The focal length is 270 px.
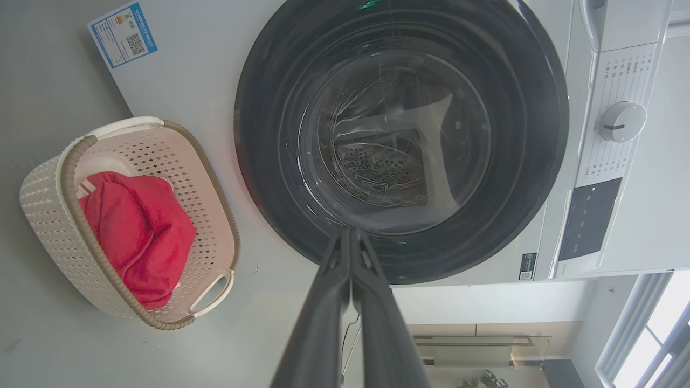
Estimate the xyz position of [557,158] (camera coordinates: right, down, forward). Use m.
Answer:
(0.253, -0.039, 0.308)

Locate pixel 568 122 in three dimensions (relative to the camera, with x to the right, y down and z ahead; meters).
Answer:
(0.253, -0.078, 0.291)

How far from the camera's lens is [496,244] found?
0.364m

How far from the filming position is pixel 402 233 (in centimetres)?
42.7

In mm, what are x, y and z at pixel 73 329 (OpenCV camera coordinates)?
(-370, 188, 333)

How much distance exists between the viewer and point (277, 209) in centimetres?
40.5

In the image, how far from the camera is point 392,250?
16.66 inches

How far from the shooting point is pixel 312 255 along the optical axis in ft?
1.452

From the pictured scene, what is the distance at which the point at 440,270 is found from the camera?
1.282 feet

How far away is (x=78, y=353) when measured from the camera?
0.333 m

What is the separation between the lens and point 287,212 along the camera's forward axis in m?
0.408

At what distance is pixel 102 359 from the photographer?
0.361m

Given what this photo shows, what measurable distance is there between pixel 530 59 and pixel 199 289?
52.7 centimetres
